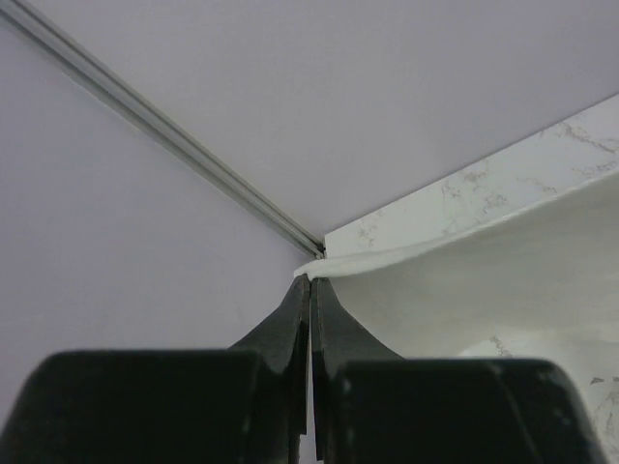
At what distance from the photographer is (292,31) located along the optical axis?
0.491 meters

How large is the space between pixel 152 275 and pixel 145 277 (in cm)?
1.1

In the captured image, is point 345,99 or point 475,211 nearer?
point 345,99

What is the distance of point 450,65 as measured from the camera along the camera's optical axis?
0.545 metres

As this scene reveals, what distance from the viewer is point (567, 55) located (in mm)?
546

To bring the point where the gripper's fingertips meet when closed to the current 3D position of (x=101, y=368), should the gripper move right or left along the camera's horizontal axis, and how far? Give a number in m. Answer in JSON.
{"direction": "left", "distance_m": 0.017}

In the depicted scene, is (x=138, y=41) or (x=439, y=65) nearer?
(x=138, y=41)

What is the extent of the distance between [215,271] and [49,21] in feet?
1.221

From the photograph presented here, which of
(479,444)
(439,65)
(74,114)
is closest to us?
(479,444)

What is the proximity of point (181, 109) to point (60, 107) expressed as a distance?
161 millimetres

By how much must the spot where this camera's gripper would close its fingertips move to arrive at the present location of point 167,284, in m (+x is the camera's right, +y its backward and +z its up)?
(-0.186, -0.332, -0.046)

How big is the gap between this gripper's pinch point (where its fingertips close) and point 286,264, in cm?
59.9

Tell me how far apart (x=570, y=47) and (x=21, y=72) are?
71.1 centimetres

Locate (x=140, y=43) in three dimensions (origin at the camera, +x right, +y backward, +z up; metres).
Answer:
(-0.227, -0.488, 0.247)

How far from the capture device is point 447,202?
0.686 metres

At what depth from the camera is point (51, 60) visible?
46.0cm

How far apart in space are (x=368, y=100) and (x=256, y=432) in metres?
0.594

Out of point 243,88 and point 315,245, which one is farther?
point 315,245

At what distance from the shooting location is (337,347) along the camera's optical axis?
3.10 inches

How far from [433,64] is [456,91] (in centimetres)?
6.4

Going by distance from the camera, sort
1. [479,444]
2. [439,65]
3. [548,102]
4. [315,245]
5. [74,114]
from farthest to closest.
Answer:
1. [315,245]
2. [548,102]
3. [439,65]
4. [74,114]
5. [479,444]

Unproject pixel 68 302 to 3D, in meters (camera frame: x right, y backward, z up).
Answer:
(-0.244, -0.370, -0.067)

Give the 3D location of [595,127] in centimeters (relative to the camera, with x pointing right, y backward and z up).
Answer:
(44.3, -59.4, 16.9)

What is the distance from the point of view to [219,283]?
562 mm

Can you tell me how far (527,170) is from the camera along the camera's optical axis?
0.625 m

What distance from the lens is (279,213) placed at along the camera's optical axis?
0.757m

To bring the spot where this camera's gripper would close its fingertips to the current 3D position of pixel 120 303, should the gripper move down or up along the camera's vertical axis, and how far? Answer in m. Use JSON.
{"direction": "down", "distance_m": 0.058}
